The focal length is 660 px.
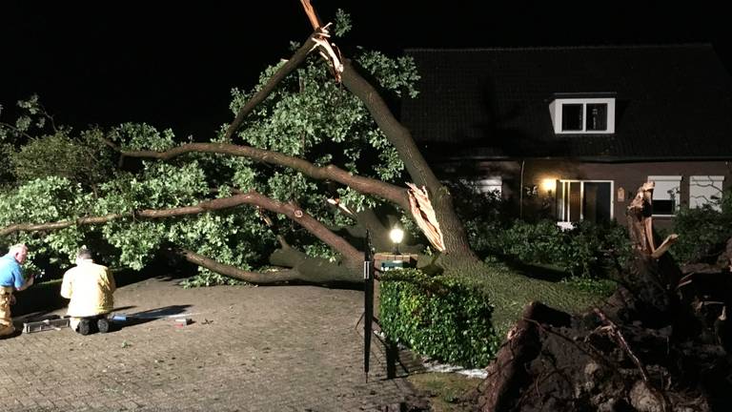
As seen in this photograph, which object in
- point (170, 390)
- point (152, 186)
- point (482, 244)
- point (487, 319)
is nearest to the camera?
point (170, 390)

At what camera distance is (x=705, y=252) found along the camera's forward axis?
8172 mm

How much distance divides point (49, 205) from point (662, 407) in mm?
10180

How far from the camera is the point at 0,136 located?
13.7 m

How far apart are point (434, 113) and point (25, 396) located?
18027 millimetres

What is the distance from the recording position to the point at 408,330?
7473 millimetres

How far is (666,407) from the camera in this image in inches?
203

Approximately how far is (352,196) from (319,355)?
413 centimetres

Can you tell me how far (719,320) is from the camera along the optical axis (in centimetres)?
659

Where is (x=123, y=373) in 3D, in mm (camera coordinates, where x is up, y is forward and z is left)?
(-1786, 7074, 2589)

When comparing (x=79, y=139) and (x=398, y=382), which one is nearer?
(x=398, y=382)

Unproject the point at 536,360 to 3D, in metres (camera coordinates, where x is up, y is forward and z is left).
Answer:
(-1.25, 5.37, -1.38)

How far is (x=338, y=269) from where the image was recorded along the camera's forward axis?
37.4 feet

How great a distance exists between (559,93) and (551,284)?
1466 cm

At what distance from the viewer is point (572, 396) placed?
17.0 ft

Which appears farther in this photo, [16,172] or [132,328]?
[16,172]

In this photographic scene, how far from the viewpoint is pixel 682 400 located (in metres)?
5.47

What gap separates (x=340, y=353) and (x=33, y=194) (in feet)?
22.4

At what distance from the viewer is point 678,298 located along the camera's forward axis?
20.3ft

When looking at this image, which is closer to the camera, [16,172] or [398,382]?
[398,382]

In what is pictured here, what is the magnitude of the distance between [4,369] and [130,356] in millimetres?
1307

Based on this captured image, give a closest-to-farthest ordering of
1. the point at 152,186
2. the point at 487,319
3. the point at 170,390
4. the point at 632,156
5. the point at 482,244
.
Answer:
the point at 170,390 < the point at 487,319 < the point at 152,186 < the point at 482,244 < the point at 632,156

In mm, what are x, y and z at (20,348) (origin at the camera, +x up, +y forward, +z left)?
(-1776, 8258, 4305)
